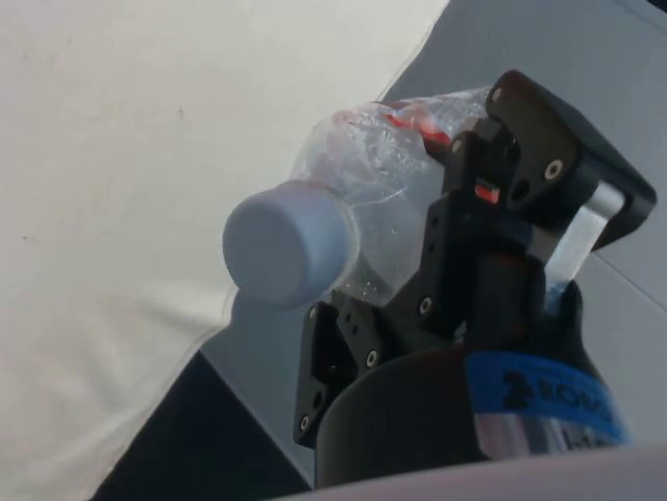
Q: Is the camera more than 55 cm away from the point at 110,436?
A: Yep
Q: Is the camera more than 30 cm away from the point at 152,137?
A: Yep
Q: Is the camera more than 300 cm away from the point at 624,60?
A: Nope
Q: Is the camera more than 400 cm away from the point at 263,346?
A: Nope
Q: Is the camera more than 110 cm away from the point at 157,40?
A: Nope
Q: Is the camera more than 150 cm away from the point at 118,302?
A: Nope
